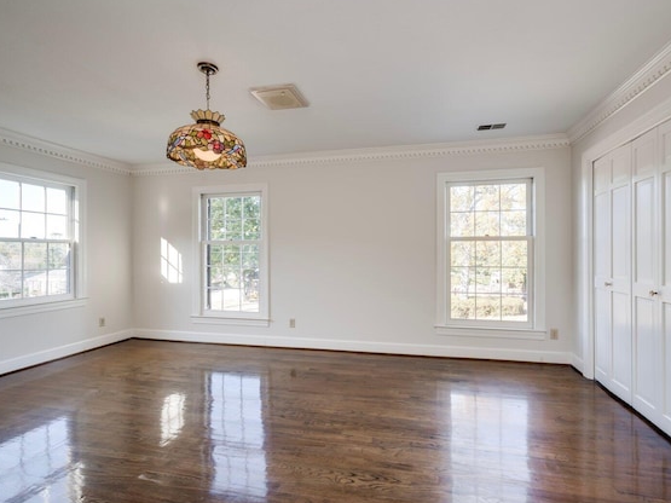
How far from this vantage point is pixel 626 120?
2624 mm

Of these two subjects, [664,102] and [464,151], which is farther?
[464,151]

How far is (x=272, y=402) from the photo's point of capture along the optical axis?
2.93m

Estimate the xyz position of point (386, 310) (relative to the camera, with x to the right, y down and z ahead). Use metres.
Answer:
(0.63, 0.72, 4.21)

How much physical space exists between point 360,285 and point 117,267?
3462 millimetres

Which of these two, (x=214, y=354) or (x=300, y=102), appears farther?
(x=214, y=354)

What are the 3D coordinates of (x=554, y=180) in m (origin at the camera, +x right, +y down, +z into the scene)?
(2.42, -0.78, 3.69)

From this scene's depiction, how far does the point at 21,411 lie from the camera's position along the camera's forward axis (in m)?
2.89

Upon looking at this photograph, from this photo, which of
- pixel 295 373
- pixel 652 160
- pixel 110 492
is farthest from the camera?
pixel 295 373

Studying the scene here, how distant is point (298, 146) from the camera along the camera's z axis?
422cm

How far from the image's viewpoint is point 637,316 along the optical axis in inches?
99.3

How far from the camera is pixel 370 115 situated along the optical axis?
320cm

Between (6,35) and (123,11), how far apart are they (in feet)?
2.73

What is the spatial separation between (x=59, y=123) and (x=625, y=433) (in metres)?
5.45

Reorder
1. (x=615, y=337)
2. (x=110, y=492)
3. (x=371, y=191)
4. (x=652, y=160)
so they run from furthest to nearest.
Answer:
(x=371, y=191) > (x=615, y=337) > (x=652, y=160) > (x=110, y=492)

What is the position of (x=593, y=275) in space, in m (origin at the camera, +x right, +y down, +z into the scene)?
(2.49, 0.23, 3.22)

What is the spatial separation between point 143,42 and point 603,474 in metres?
3.66

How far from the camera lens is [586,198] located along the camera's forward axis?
3259 millimetres

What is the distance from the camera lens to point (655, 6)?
1731mm

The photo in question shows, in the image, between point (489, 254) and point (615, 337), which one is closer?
point (615, 337)

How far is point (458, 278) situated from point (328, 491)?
9.25 ft

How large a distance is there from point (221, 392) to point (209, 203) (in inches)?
110

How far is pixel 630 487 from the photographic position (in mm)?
1762
